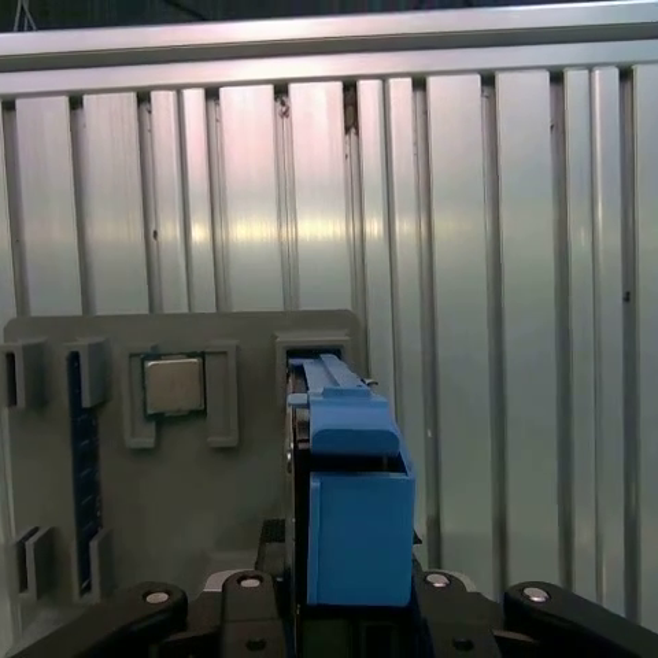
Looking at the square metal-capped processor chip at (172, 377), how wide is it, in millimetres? My estimate is 32 millimetres.
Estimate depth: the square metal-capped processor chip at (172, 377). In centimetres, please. Its depth is about 31 centimetres.
